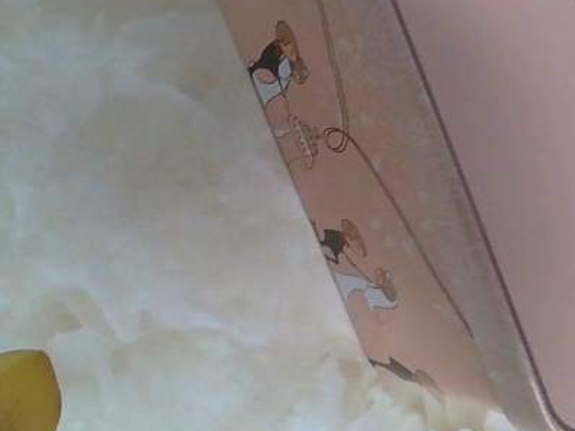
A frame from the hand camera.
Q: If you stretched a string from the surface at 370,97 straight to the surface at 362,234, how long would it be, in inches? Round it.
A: 2in
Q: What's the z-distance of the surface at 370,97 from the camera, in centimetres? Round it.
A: 14cm
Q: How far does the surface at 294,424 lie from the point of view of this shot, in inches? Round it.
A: 8in
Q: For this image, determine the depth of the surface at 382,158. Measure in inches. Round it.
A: 6in
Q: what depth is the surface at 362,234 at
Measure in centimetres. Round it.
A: 17cm
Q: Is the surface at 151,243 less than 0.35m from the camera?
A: yes
